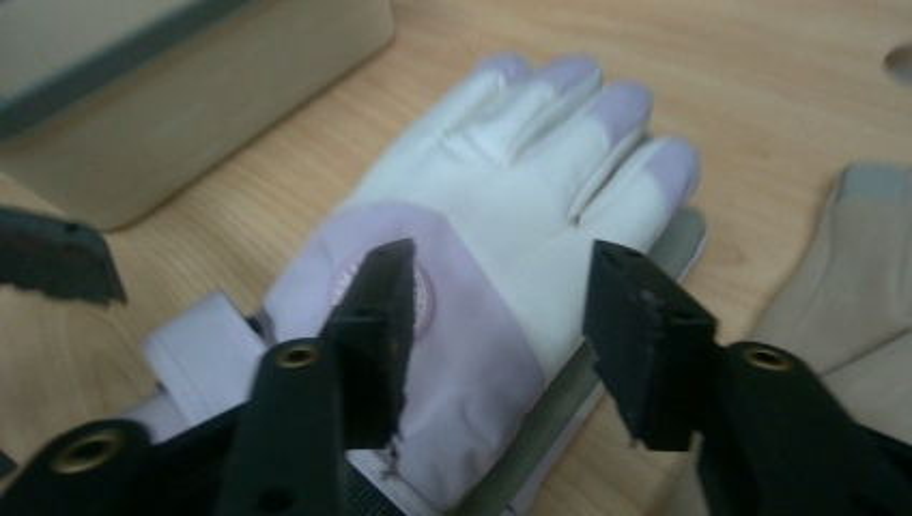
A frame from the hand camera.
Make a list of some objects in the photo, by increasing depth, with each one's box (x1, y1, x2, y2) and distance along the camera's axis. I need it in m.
white and lavender glove: [148, 56, 699, 512]; 0.147 m
beige fabric glove: [658, 161, 912, 516]; 0.175 m
beige plastic container: [0, 0, 394, 230]; 0.231 m

